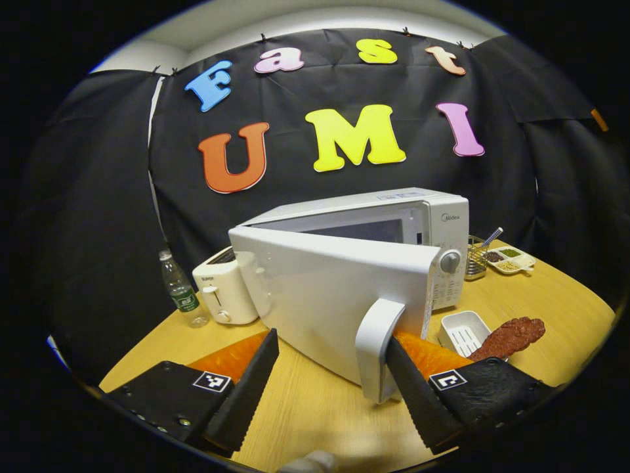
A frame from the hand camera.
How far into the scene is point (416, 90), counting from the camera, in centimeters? 59.9
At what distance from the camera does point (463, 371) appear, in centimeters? 5.7
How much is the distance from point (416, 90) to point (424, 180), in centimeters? 46.8
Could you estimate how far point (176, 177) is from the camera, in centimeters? 69.5
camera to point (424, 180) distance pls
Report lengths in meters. 0.691
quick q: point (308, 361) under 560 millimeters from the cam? Yes.
